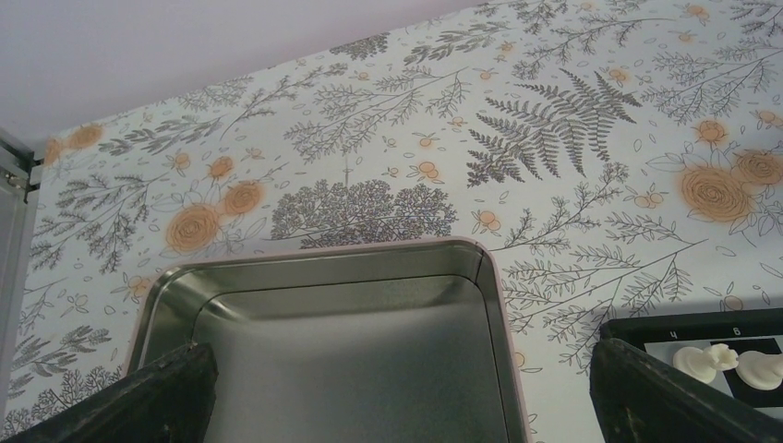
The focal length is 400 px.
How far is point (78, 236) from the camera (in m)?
0.297
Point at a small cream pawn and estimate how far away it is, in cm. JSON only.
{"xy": [759, 369], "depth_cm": 19.2}
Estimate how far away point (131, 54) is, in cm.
33.5
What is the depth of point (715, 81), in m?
0.315
